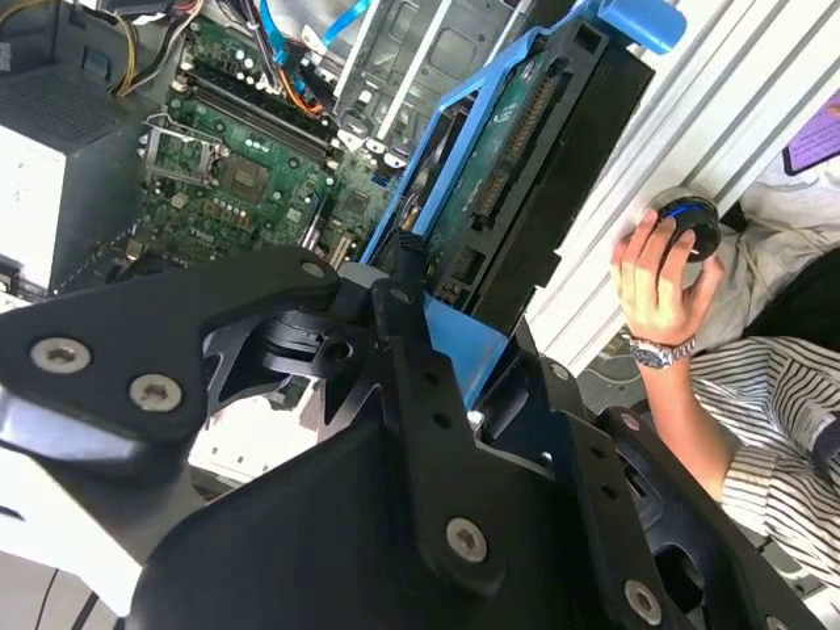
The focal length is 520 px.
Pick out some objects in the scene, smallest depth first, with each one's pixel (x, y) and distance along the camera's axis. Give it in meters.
- green motherboard: [232, 167]; 0.510 m
- silver wristwatch: [647, 353]; 0.592 m
- purple card: [818, 141]; 0.619 m

